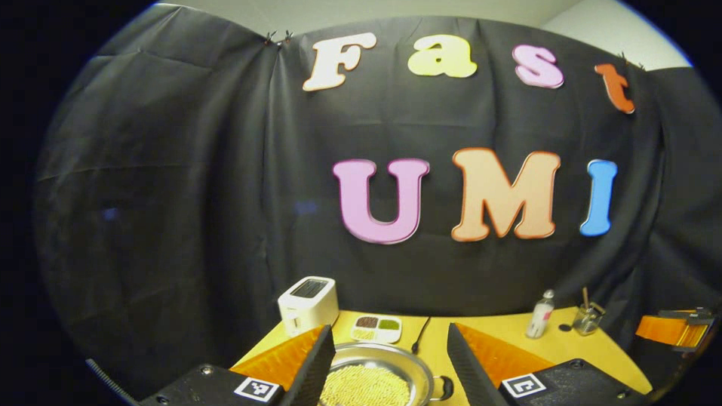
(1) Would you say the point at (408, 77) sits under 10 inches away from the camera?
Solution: no
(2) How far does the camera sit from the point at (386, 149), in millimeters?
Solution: Estimated at 706 millimeters.
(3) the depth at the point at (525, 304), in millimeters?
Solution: 613 millimeters.
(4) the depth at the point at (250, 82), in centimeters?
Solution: Looks like 78.6 centimeters.
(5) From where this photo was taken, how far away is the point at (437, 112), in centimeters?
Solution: About 64.1 centimeters.
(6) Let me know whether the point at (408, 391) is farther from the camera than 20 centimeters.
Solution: yes
